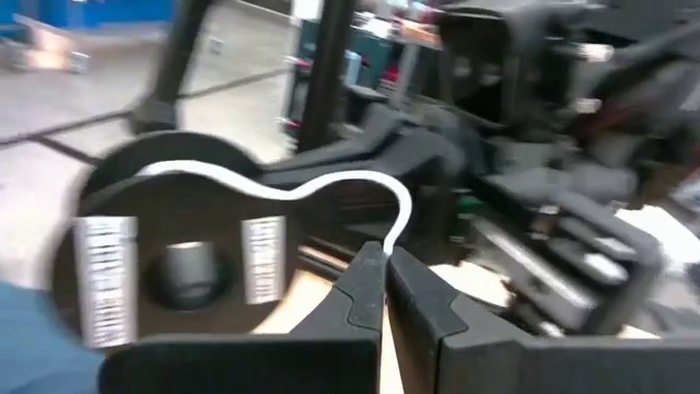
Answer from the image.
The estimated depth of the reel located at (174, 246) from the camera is 10 centimeters.
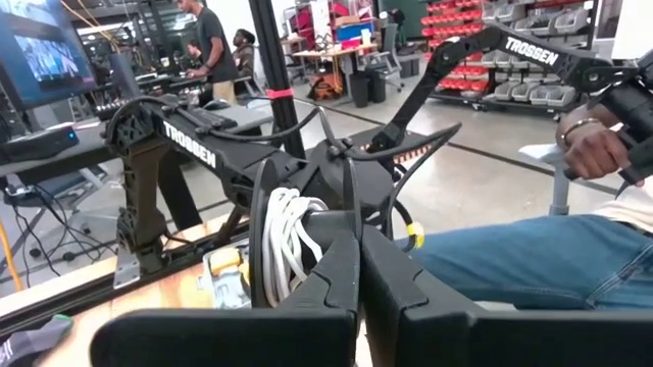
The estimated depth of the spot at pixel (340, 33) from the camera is 485 centimeters.
